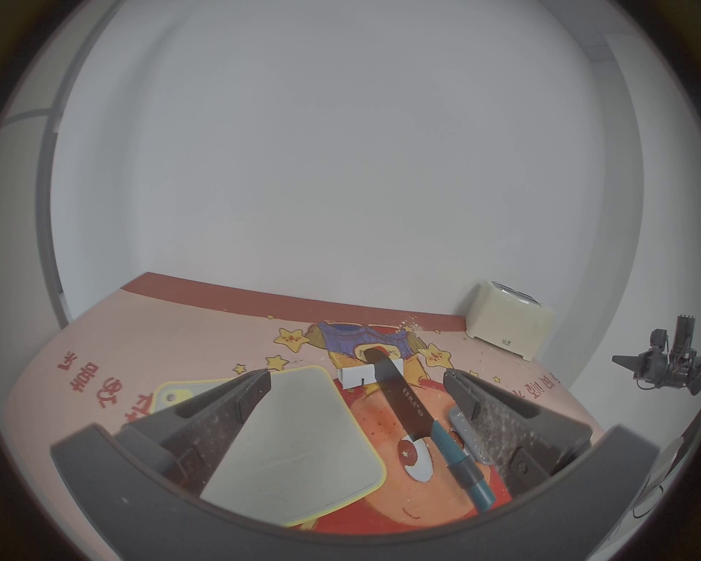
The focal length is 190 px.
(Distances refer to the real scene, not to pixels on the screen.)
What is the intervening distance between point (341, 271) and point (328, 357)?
0.229 m

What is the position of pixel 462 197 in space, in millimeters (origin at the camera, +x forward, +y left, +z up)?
(453, -306, 233)

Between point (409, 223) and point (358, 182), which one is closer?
point (358, 182)

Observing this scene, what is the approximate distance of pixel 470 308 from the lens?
0.555 meters

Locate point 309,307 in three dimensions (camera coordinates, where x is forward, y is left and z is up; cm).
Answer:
(46.5, 10.4, -6.4)

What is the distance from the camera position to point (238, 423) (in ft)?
0.212

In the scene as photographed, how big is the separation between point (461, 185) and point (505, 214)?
201 millimetres

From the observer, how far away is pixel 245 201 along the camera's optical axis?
0.392 metres

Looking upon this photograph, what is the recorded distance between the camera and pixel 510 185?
452 mm

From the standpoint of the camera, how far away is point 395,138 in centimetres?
38.2

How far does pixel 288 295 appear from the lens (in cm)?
49.1

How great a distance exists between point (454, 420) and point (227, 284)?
57.8cm

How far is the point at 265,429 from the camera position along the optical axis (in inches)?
7.00

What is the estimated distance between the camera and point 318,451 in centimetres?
16.9

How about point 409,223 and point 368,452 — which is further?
point 409,223

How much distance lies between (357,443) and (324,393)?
3.37 inches

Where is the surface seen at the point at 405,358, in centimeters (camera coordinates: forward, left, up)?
(36.4, -11.0, -15.6)

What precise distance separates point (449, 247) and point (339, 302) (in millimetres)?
348

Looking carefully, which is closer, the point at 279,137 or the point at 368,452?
the point at 368,452

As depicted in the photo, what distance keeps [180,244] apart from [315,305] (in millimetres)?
409

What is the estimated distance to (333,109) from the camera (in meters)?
0.339

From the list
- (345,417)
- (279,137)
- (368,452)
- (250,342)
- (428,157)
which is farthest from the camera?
(428,157)

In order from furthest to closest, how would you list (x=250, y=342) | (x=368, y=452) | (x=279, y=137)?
(x=279, y=137) → (x=250, y=342) → (x=368, y=452)
